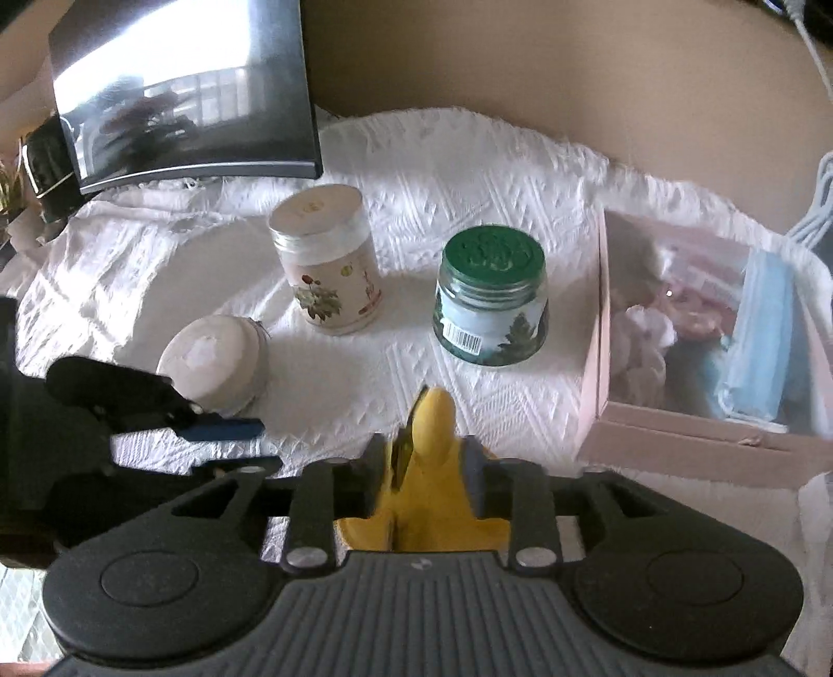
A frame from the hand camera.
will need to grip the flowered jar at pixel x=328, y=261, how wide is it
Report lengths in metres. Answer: I'd put it at 0.065 metres.
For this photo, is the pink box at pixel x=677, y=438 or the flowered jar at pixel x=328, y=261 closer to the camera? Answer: The pink box is the nearer one.
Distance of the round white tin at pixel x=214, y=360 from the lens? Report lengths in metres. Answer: Its depth is about 0.256 metres.
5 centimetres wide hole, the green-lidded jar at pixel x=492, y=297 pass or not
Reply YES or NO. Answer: NO
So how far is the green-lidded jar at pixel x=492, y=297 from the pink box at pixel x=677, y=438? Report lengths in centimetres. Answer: Best guess: 13.5 centimetres.
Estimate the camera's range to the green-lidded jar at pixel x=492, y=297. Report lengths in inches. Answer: About 8.9 inches.
